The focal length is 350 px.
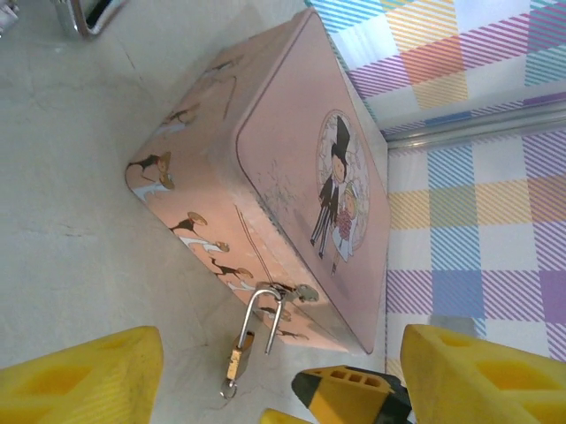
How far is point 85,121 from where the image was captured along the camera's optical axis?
19.1cm

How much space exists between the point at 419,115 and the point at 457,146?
111 millimetres

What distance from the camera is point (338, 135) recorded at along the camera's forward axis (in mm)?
283

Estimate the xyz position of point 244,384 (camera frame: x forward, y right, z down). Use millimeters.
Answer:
(289, -28, 144)

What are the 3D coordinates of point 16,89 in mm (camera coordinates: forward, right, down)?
(164, -125, -59)

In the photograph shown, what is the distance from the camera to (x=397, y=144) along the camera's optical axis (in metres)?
0.791

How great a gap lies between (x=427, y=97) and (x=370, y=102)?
0.108m

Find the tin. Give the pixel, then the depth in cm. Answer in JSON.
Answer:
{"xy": [292, 177], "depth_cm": 21.0}

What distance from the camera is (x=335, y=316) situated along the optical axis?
25.5 centimetres

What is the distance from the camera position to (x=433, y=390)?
0.250 feet

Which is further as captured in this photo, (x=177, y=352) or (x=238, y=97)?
(x=177, y=352)

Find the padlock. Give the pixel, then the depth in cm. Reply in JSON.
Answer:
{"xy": [234, 353], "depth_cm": 25.6}

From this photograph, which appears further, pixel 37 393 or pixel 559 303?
pixel 559 303

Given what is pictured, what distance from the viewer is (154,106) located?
0.232m

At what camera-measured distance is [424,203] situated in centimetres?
74.7

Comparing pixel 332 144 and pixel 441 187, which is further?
pixel 441 187

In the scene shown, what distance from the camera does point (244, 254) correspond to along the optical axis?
226 mm

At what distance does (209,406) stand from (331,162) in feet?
0.668

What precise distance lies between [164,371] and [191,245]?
83 mm
